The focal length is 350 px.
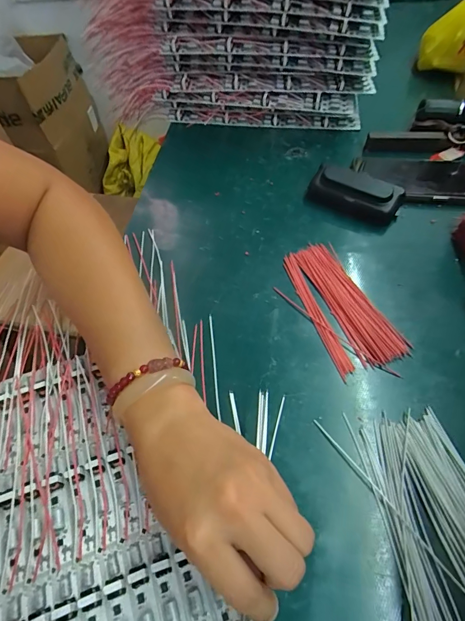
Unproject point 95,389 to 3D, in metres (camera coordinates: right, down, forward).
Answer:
(-0.113, 0.065, 0.291)

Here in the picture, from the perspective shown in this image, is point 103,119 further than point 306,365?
Yes

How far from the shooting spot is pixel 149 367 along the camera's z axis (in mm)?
244

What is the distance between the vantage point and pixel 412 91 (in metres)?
0.636

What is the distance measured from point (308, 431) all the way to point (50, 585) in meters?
0.201

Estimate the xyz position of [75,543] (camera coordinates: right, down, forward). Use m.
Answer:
(-0.106, 0.157, 0.238)

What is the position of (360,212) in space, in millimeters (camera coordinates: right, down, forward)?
(150, -115, 412)

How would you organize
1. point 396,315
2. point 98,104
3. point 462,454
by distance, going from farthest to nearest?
point 98,104 → point 396,315 → point 462,454

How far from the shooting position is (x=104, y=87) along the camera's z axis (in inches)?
23.79

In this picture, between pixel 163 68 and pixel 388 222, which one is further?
pixel 163 68

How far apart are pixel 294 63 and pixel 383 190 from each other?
9.17 inches

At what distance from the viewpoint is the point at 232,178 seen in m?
0.470

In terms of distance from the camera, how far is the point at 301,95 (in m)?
0.514

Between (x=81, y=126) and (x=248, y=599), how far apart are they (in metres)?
1.530

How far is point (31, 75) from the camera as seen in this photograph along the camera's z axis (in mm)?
1194

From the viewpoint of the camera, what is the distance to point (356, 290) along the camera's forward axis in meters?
0.353

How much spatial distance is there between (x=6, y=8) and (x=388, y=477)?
5.353 feet

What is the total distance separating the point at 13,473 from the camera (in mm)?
261

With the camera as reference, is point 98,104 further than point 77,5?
Yes

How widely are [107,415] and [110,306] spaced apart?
90mm

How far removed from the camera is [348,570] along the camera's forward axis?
23.0 centimetres

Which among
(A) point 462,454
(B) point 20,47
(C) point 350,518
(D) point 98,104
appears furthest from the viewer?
(D) point 98,104

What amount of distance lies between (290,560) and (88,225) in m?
0.273
